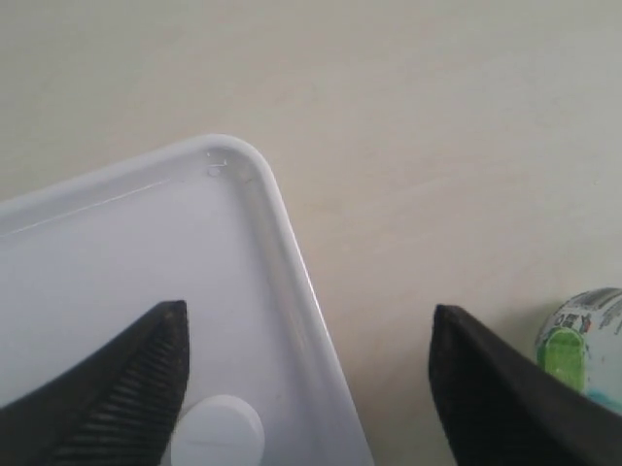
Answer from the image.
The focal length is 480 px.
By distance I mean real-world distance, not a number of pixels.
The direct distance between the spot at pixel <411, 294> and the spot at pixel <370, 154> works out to 3.0 in.
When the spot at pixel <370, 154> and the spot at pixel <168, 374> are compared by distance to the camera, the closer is the spot at pixel <168, 374>.
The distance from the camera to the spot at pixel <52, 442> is 2.4 in.
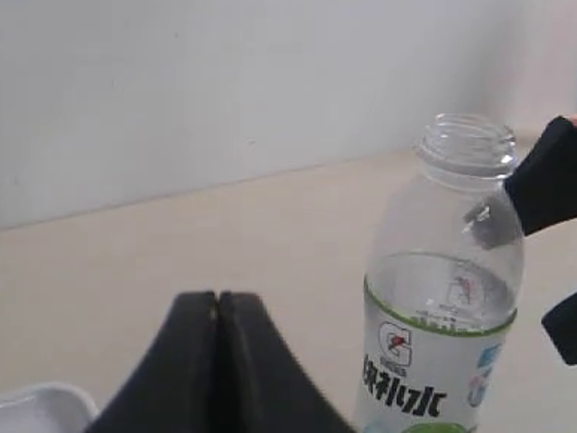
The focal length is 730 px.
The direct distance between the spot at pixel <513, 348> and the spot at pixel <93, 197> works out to 15.2 in.
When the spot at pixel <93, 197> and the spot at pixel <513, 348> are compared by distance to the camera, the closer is the spot at pixel <513, 348>.
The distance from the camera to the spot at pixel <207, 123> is 28.6 in.
